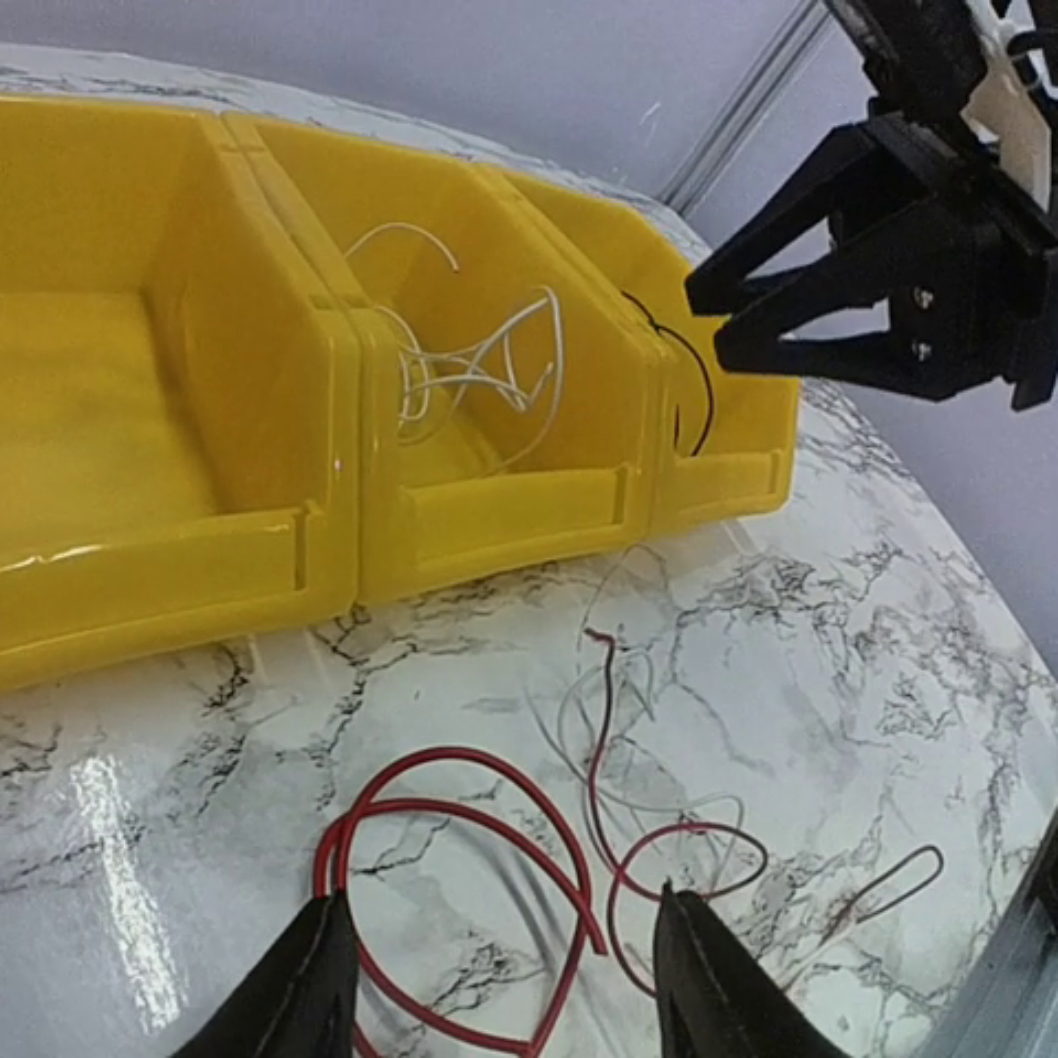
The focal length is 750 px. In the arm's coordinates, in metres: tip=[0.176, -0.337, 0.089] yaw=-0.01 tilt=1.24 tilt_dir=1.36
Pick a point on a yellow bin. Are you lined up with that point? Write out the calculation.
Yellow bin: pixel (80, 384)
Where the gripper would land if lowered straight down: (332, 997)
Offset right in the image ~ -0.114 m
Offset up in the image ~ 0.162 m
Image right, in the arm's axes = (cos(yaw), sin(yaw)) = (cos(-0.01), sin(-0.01)) = (1.000, -0.010)
Image up, in the arm's axes = (-sin(yaw), cos(yaw)) = (0.010, 1.000)
Move = offset right * image right + offset up * image up = -0.114 * (1.000, -0.010) + 0.162 * (0.010, 1.000) = (-0.112, 0.163) m
Target = tip + move = (0.176, -0.337) + (-0.112, 0.163) = (0.064, -0.174) m
Length of the move = sqrt((-0.112)**2 + 0.163**2) = 0.198 m
Lined up (within 0.02 m)? 0.198 >= 0.02, so no
